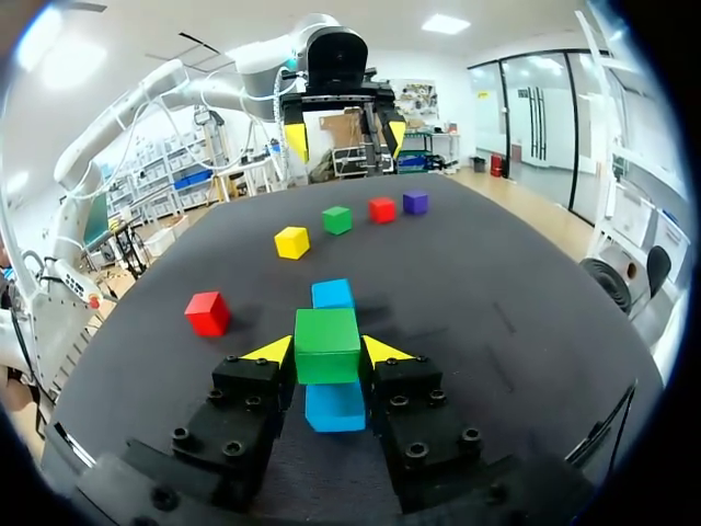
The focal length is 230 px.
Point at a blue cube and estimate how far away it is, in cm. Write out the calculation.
Position in the image: (330, 295)
Edge pixels: (312, 296), (351, 292)
Size in pixels = √((351 − 312)² + (296 − 292)²) = 39 px
True size ≈ 3.0 cm
Distance from the camera = focal length × true size / size in pixels = 230 × 3.0 / 39 = 17.7 cm
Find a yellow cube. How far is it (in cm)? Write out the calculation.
Position in the image: (292, 240)
Edge pixels: (275, 243), (309, 243)
Size in pixels = 309 − 275 = 34 px
True size ≈ 4.4 cm
Distance from the camera = focal length × true size / size in pixels = 230 × 4.4 / 34 = 29.8 cm
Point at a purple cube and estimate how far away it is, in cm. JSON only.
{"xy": [414, 199], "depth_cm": 34.7}
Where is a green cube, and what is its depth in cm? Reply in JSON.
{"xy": [326, 339], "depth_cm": 9.9}
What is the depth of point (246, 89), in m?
0.34
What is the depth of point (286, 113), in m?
0.21
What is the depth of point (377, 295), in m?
0.21
